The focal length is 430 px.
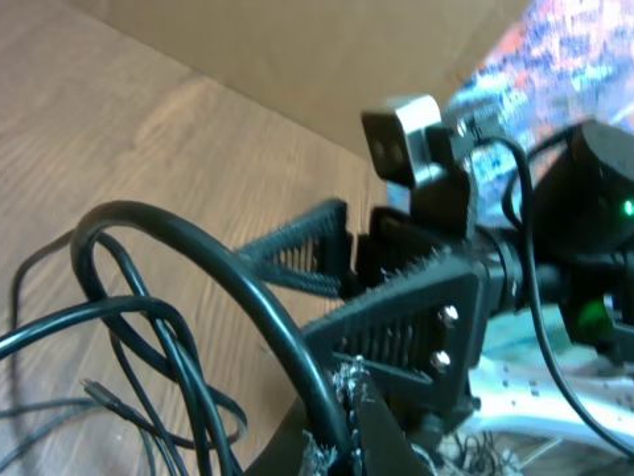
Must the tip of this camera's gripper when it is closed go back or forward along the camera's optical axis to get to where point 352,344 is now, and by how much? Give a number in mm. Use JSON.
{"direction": "forward", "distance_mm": 74}

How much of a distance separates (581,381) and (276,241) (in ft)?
1.167

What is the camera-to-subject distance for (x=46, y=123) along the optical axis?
574mm

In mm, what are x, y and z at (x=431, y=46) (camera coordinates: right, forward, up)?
(195, 716, 325)

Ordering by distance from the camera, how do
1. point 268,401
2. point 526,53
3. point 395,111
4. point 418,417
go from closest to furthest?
point 395,111, point 418,417, point 268,401, point 526,53

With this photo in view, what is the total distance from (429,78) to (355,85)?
0.437 ft

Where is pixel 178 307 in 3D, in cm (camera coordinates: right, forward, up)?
(-15.5, 49.5, -7.8)

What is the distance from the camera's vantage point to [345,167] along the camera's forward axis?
834 mm

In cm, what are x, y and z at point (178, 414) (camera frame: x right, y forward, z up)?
(-13.4, 42.6, -17.2)

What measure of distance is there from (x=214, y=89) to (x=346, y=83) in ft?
0.790

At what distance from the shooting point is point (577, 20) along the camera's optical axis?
25.88 inches

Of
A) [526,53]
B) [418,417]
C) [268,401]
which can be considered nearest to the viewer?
[418,417]

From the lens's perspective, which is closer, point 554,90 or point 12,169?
point 12,169

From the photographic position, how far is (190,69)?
801mm

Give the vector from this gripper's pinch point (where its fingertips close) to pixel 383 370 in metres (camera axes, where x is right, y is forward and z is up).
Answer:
(0.021, 0.076, -0.020)

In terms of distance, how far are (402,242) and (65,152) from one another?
19.49 inches

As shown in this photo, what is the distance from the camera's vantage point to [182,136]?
2.218 ft

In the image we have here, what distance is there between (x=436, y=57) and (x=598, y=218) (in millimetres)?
598

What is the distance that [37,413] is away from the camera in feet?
1.240

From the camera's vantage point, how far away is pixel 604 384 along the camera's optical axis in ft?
1.339

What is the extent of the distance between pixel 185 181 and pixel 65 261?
0.200 metres

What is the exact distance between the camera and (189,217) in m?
0.585

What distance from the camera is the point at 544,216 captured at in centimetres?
23.4

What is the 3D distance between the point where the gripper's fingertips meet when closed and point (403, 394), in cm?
9.3

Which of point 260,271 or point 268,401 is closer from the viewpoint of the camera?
point 260,271

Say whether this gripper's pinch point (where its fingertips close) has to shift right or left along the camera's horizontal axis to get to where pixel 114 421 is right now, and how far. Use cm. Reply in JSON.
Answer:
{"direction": "left", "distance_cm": 18.8}

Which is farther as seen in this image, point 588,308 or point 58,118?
point 58,118
